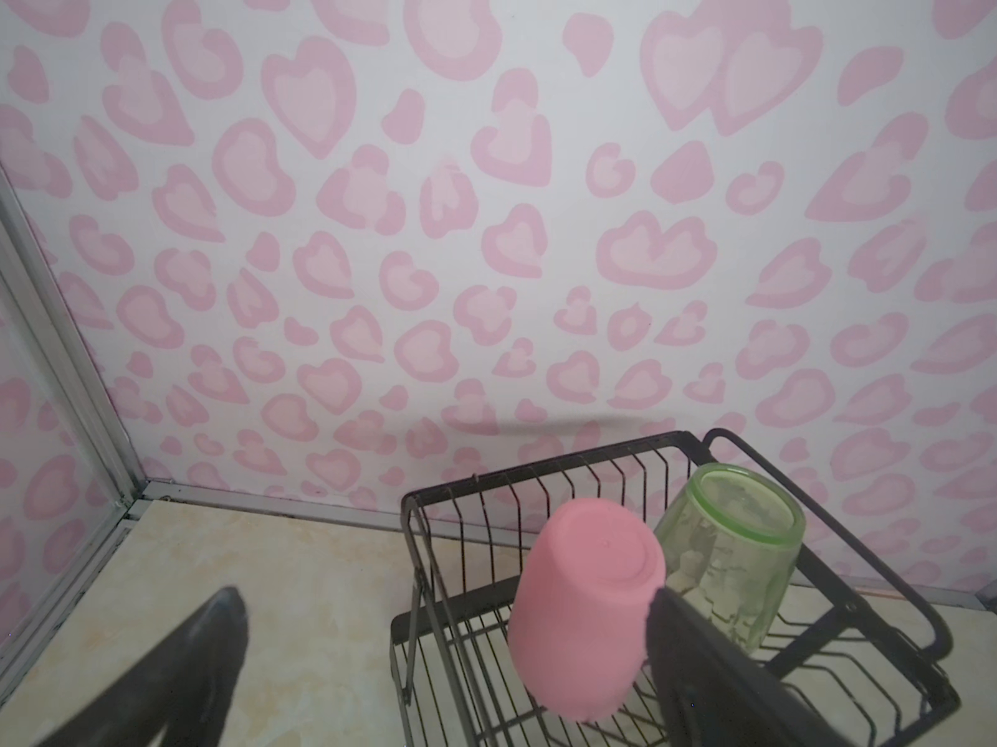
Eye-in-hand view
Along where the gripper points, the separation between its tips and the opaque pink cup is 0.078 metres.
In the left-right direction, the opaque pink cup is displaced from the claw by 0.073 metres right.
